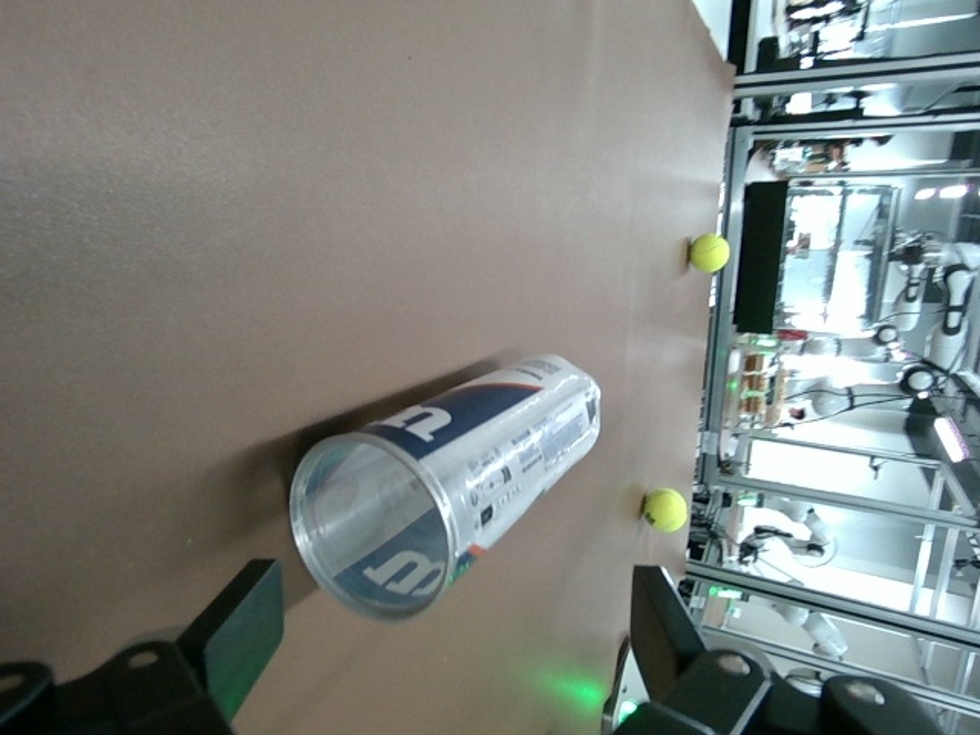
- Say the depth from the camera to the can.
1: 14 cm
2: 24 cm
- 2
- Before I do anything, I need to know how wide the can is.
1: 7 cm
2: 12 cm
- 1
